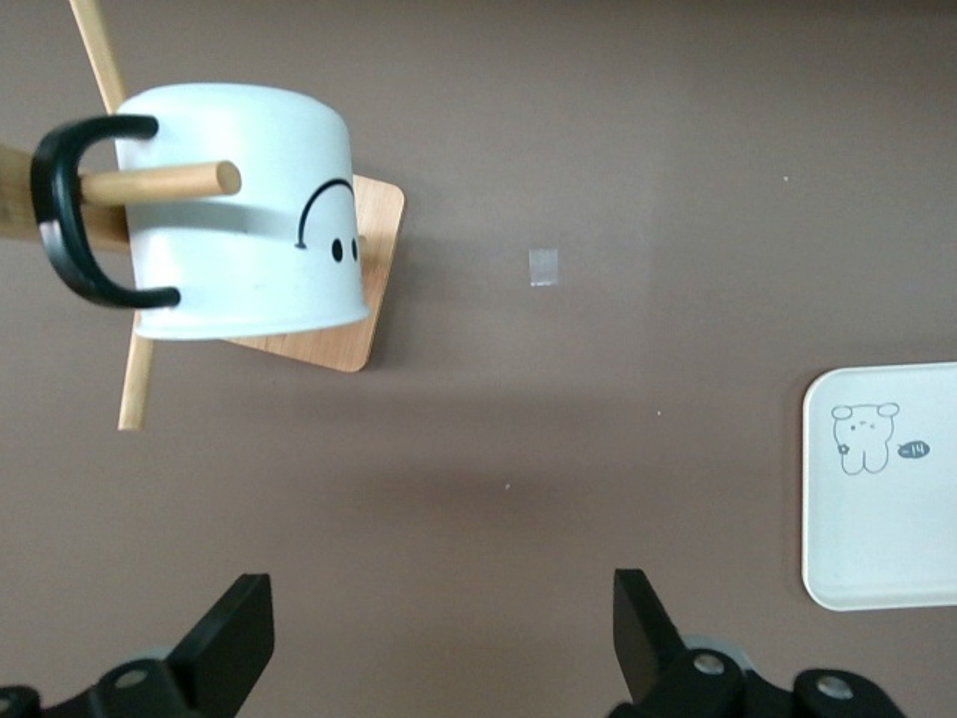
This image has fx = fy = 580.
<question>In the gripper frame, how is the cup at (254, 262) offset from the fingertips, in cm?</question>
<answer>left: 7.1 centimeters / up: 9.5 centimeters / forward: 5.1 centimeters</answer>
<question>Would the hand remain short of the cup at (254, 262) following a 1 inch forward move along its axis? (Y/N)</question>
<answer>Y</answer>
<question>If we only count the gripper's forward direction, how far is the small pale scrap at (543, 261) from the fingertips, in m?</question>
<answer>approximately 0.341 meters</answer>
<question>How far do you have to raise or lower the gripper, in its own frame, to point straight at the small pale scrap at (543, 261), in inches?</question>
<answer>up: 4.8 inches</answer>
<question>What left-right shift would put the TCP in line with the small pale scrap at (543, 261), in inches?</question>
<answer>right: 2.4 inches</answer>
